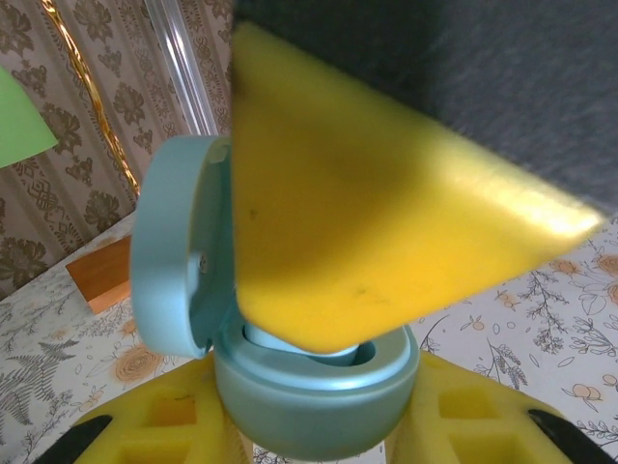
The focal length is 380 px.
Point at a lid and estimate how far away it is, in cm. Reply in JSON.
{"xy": [183, 241], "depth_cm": 5.0}
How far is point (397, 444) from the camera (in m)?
0.07
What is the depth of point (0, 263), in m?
0.47
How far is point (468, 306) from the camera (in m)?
0.30
